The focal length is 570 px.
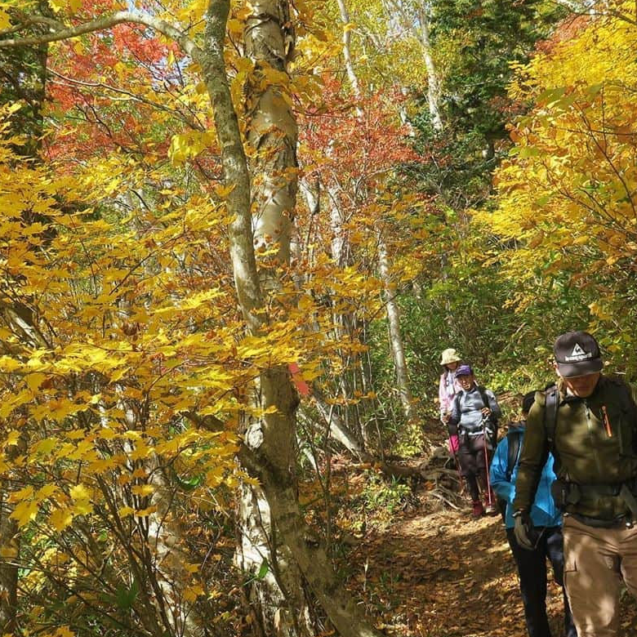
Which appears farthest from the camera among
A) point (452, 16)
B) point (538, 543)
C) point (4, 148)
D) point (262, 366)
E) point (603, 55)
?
point (452, 16)

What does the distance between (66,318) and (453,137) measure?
14.3m

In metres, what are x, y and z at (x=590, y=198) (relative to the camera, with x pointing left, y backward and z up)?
(-2.25, -4.94, 0.98)

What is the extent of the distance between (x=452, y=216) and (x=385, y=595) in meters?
9.71

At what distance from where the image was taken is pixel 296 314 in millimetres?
3760

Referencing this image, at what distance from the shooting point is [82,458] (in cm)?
217

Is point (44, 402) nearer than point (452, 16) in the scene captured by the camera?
Yes

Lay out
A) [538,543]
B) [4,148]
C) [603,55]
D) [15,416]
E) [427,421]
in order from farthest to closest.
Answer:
1. [427,421]
2. [603,55]
3. [4,148]
4. [538,543]
5. [15,416]

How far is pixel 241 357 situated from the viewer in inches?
90.7

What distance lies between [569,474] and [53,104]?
6.54 m

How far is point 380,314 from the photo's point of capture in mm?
8531

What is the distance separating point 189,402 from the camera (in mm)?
2326

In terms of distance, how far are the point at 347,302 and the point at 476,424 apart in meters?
2.04

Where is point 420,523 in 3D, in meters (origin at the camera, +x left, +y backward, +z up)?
(-1.29, -7.08, -2.59)

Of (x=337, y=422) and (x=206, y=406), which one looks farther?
(x=337, y=422)

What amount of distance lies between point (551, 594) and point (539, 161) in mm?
3739

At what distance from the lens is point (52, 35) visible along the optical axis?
116 inches

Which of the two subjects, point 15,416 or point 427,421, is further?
point 427,421

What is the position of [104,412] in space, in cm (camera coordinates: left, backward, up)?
(95, -248, -42)

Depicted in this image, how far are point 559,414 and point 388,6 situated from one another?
65.5 ft

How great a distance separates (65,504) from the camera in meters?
2.38

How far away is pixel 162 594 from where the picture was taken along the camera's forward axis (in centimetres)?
251

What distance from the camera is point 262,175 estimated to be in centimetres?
355
